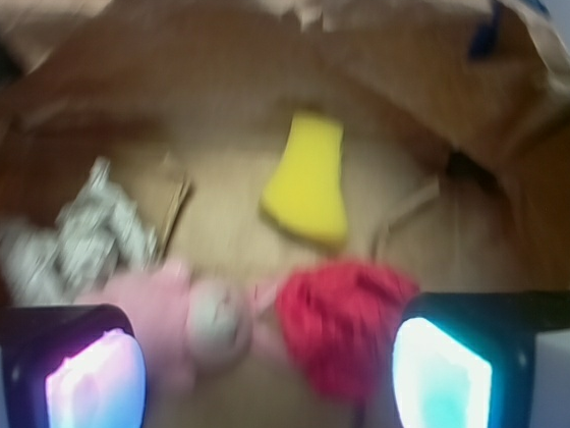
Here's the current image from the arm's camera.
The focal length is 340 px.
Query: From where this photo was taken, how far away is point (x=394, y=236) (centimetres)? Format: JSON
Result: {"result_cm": 18}
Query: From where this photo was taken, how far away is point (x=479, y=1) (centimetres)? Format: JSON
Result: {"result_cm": 9}
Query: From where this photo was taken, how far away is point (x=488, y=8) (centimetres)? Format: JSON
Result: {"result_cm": 9}
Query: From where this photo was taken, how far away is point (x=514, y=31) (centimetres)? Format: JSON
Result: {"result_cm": 9}
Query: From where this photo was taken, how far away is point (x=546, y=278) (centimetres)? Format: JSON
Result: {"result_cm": 11}
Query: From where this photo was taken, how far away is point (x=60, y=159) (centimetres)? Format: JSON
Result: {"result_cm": 17}
